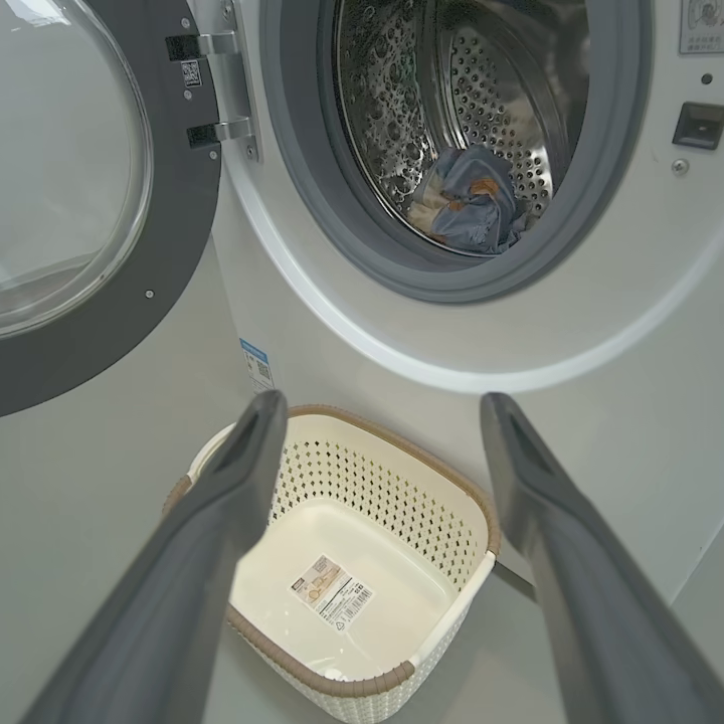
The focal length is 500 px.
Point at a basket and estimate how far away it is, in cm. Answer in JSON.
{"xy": [362, 571], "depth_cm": 53.0}
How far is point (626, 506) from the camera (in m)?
0.36
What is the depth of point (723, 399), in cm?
27.5
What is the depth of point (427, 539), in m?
0.51
